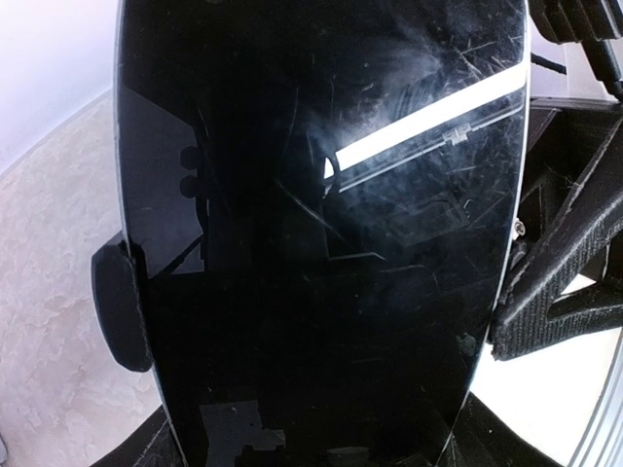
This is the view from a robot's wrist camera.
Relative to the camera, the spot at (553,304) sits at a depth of 6.7 cm.
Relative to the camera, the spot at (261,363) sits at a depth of 6.5 cm.
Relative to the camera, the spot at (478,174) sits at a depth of 5.7 cm.
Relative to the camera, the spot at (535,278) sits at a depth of 6.1 cm.
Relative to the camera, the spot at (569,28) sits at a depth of 7.2 cm.
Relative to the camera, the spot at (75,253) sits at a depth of 28.2 cm.
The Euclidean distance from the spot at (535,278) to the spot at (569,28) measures 8.2 cm.
